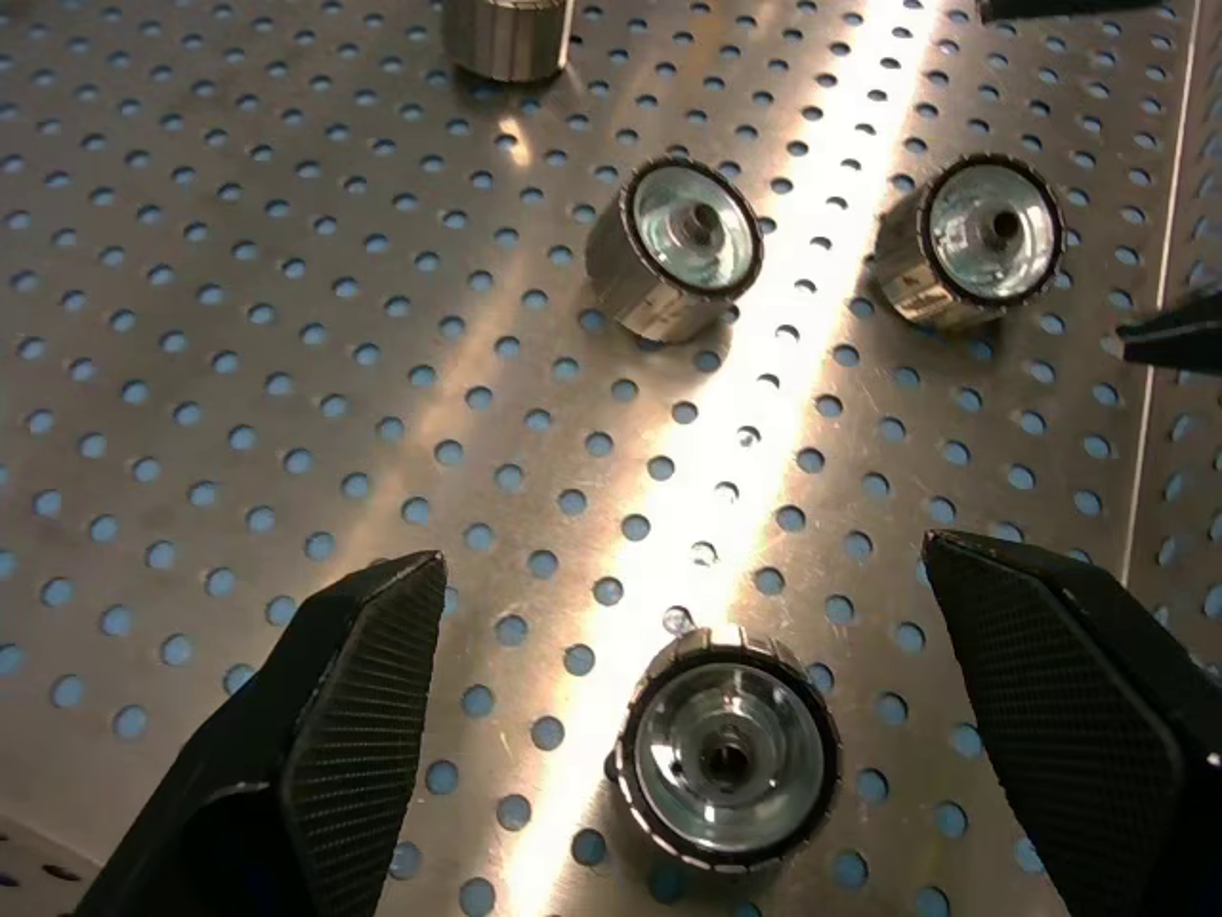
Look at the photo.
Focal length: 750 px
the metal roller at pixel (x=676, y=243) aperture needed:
42 mm
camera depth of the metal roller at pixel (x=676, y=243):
172 mm
